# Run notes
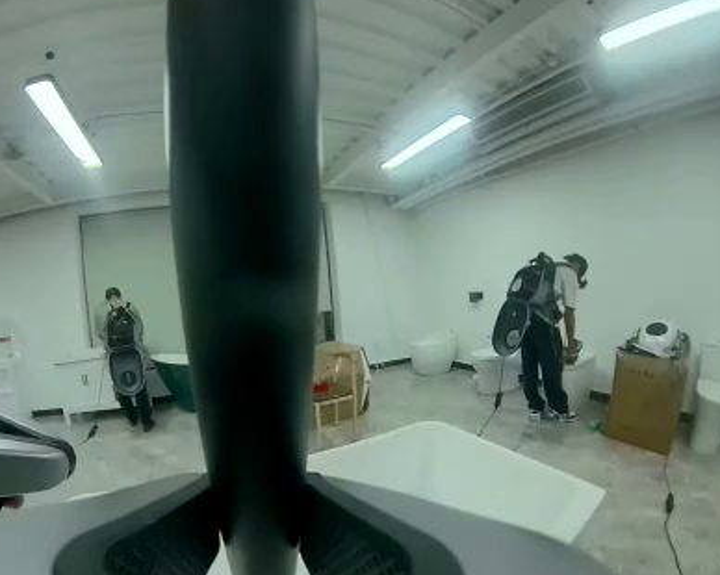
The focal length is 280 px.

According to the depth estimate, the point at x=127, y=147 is 2.23 m from the camera.
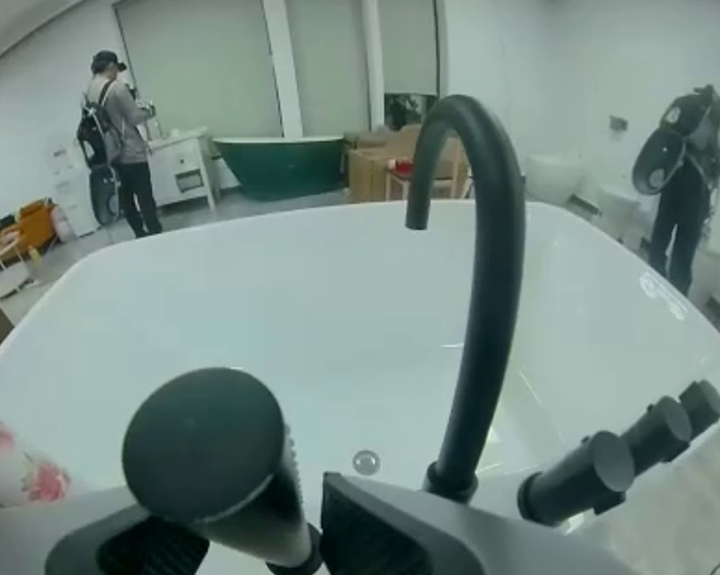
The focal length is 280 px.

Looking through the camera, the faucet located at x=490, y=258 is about 0.15 m away.
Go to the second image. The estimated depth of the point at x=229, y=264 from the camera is 0.71 m.
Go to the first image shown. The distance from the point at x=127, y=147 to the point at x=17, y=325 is 2.85 m.
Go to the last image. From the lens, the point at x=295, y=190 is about 2.98 m away.
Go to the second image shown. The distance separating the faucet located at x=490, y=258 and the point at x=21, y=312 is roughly 3.42 m.
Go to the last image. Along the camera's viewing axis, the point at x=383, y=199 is 2.19 m out.
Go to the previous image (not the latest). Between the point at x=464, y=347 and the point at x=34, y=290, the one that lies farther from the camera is the point at x=464, y=347.
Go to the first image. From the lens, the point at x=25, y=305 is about 1.99 m away.
